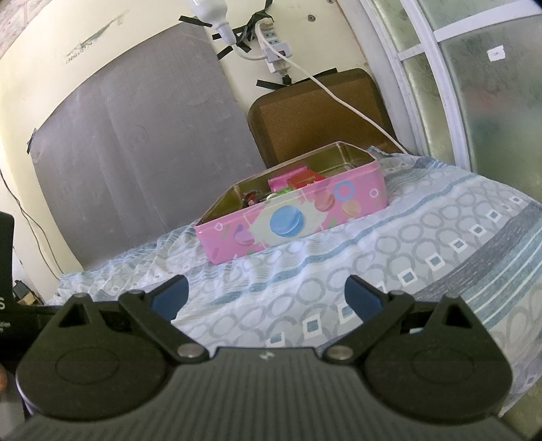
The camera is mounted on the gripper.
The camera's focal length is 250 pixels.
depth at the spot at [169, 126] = 0.637 m
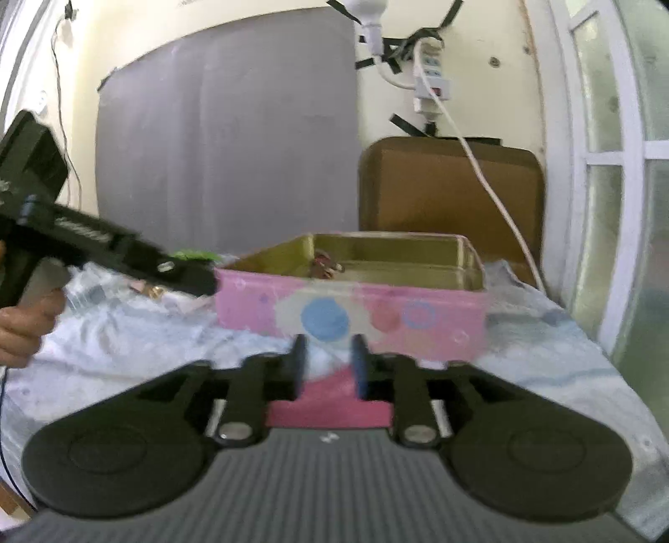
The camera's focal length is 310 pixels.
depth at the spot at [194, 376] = 0.077 m
